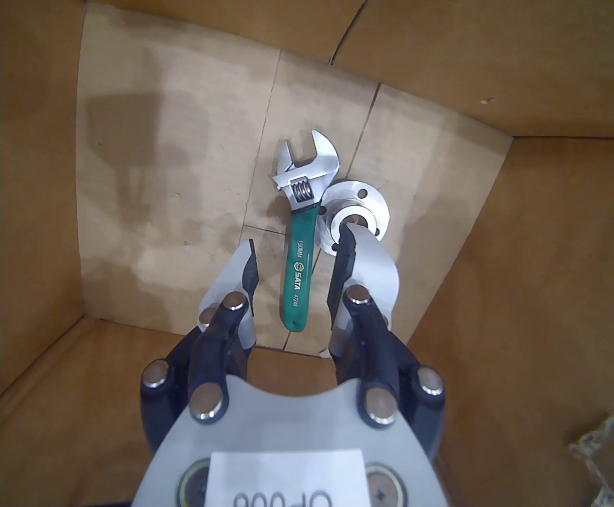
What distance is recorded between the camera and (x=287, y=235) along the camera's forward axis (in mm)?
173

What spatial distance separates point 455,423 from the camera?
0.156 metres

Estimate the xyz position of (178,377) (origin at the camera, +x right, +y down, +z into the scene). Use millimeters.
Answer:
(-37, 39, 70)

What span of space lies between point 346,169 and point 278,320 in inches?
5.34

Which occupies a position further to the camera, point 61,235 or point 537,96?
point 61,235

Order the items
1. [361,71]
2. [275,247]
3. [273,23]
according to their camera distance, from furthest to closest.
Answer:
[275,247] → [361,71] → [273,23]

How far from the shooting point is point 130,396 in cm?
14.6

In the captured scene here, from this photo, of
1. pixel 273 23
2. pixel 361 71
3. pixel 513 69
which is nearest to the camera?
pixel 513 69

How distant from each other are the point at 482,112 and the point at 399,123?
0.048 m

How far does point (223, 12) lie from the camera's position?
0.330ft

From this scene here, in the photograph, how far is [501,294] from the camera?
0.146 metres

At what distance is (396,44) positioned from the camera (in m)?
0.091

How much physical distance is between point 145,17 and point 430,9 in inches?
5.74

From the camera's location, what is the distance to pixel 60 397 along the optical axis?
12.9cm

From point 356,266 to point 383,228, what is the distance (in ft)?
0.253

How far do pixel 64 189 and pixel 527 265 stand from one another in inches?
11.57

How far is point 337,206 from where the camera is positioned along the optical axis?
0.151m

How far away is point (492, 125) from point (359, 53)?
0.355 feet

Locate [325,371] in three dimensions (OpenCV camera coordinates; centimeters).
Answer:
(2.3, 11.2, 21.0)

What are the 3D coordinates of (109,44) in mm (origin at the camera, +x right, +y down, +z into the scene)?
(-109, -117, 119)

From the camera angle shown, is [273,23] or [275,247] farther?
[275,247]

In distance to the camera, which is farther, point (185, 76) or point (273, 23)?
point (185, 76)

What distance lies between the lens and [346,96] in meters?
0.139
